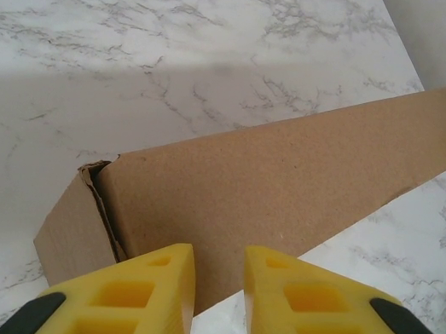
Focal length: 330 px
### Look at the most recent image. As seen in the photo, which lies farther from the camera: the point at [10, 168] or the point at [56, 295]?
point at [10, 168]

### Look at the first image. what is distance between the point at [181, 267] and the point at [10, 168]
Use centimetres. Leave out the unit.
20

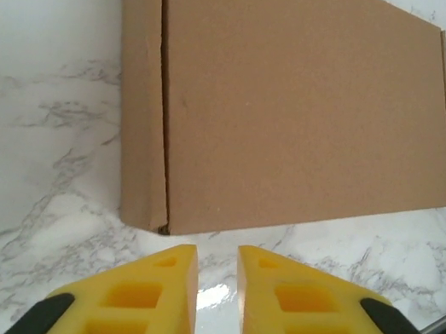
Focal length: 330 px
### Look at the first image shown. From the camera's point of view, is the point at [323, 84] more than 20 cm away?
Yes.

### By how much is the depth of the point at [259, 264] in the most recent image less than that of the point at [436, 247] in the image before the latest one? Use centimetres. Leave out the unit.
40

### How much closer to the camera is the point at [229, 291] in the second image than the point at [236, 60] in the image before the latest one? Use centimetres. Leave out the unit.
15

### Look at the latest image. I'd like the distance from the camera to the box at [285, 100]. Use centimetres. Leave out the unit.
19

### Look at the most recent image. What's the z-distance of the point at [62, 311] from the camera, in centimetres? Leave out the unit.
6

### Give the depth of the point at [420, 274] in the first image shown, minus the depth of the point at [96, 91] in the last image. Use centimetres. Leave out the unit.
25

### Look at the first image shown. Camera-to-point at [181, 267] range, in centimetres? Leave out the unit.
8

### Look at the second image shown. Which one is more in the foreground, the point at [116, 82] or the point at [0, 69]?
point at [0, 69]

